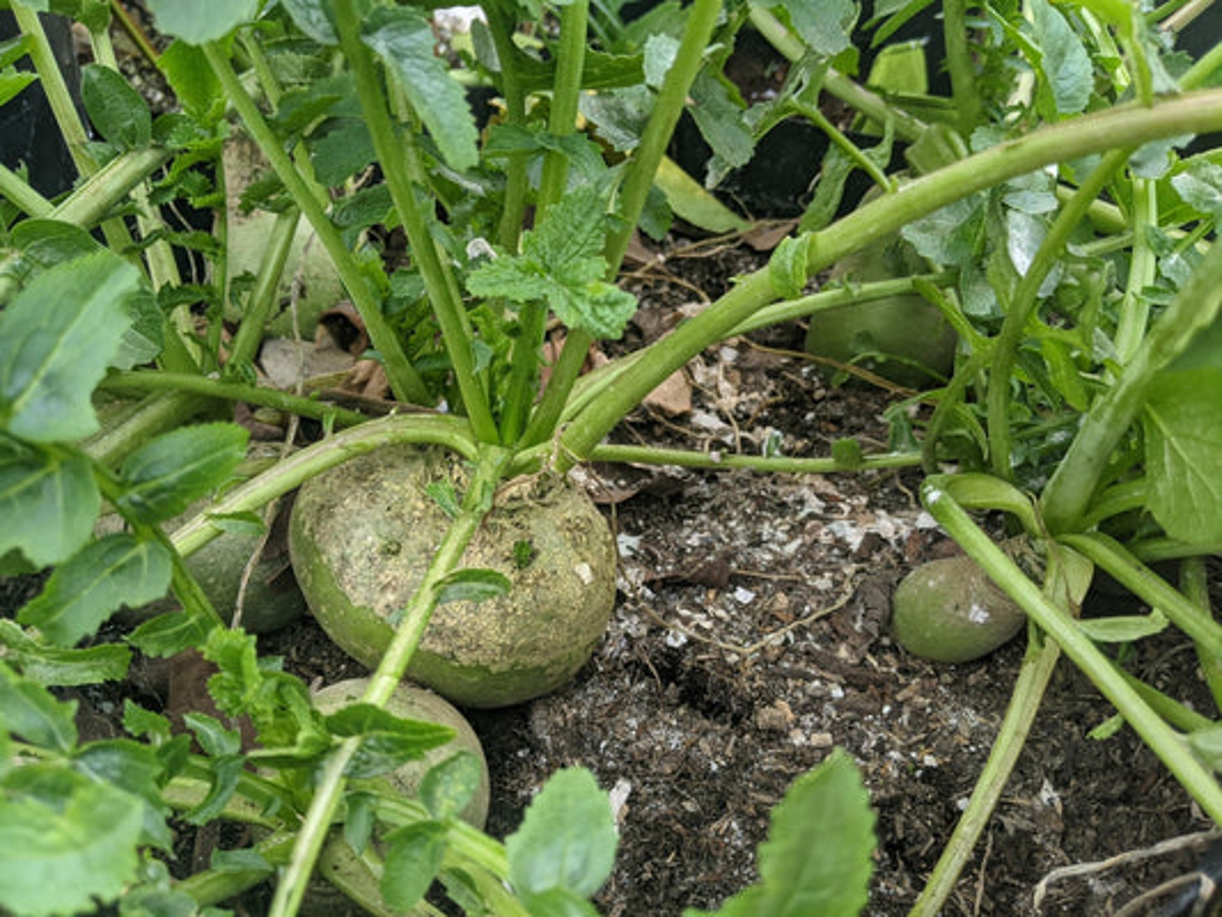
In real life, the round green radish seen at (461, 638) is about 4 inches long.
Between the serrated leaf seen at (425, 81) and the round green radish seen at (461, 638), the one closer to the camera is the serrated leaf.
The thick green stalk seen at (324, 228) appears at a camera distance of 22 inches.
